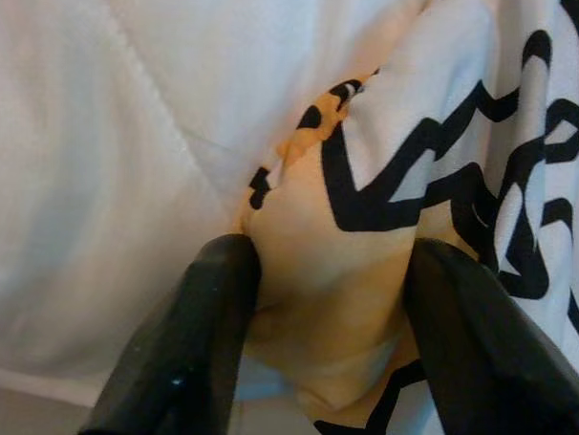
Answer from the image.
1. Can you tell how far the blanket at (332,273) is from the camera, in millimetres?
85 millimeters
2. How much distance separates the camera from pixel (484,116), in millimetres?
104 millimeters
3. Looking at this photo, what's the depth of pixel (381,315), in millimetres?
88 millimeters
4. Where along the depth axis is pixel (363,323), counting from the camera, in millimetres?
88 millimeters
